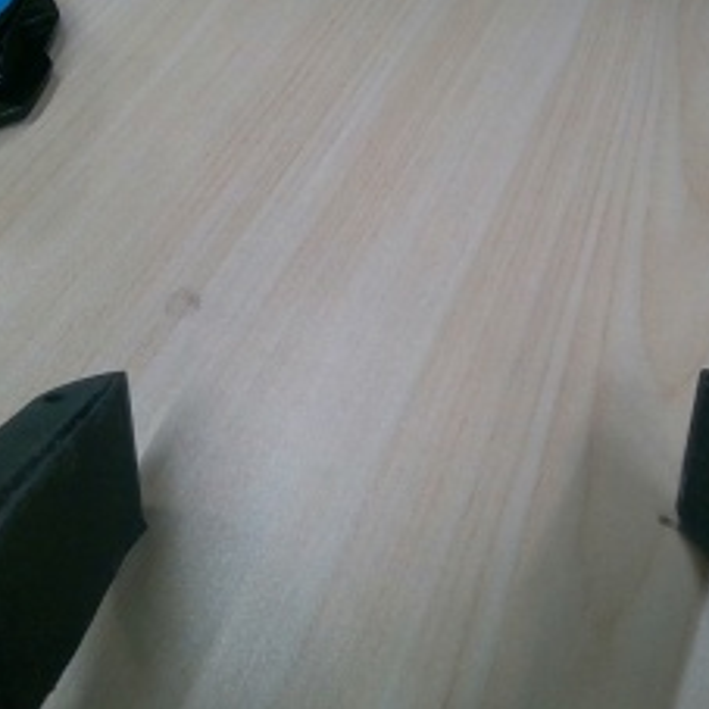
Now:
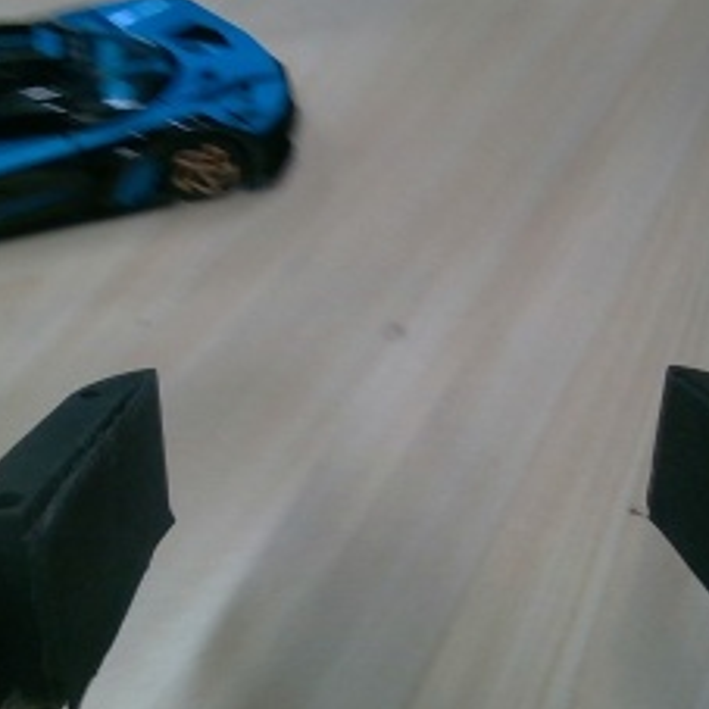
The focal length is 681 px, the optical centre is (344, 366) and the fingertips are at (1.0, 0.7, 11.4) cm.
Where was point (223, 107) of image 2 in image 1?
out of view
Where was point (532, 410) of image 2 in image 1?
[384, 392]
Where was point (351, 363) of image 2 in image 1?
[122, 357]
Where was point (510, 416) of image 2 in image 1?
[352, 406]
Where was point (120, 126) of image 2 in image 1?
out of view
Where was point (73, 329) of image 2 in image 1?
out of view
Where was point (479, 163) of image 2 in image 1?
[309, 56]
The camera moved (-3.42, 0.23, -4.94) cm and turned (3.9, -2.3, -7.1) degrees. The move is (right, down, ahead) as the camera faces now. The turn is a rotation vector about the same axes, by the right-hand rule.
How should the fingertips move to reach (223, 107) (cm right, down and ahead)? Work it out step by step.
In image 1: out of view, so can't triangulate
Estimated depth ≈ 17.7 cm
Right of the camera = (x - centre x) · depth / focal length = (223 - 344) · 17.7 / 681 = -3.1 cm
Down from the camera = (y - centre y) · depth / focal length = (107 - 366) · 17.7 / 681 = -6.7 cm
From the fingertips = (right, down, depth) - fingertips = (-3.1, -6.7, 17.7) - (1.0, 0.7, 11.4) = (-4.1, -7.4, 6.3) cm
Is that point where the fingertips would close? no
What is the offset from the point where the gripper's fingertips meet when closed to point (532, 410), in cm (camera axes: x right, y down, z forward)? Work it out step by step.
In image 1: (384, 392)
Lens distortion: small
Corrected for the turn = (384, 392) rotated by (-3.9, 2.3, 7.1) degrees = (405, 445)
Parallax in x = 405 - 532 = -127 px
Pixels from centre = 405 - 344 = 61 px
Depth = (focal length · move right - pixels from centre · move ahead) / parallax = (681 · (-3.42) - 61 · (-4.94)) / (-127) = (-2329.02 - (-301.34)) / (-127) = -2027.68 / (-127) = 16.0 cm
Right of the camera = (x - centre x) · depth / focal length = (532 - 344) · 16.0 / 681 = 4.4 cm
Down from the camera = (y - centre y) · depth / focal length = (410 - 366) · 16.0 / 681 = 1.0 cm
From the fingertips = (right, down, depth) - fingertips = (4.4, 1.0, 16.0) - (1.0, 0.7, 11.4) = (3.4, 0.3, 4.6) cm
Is that point where the fingertips would close? no
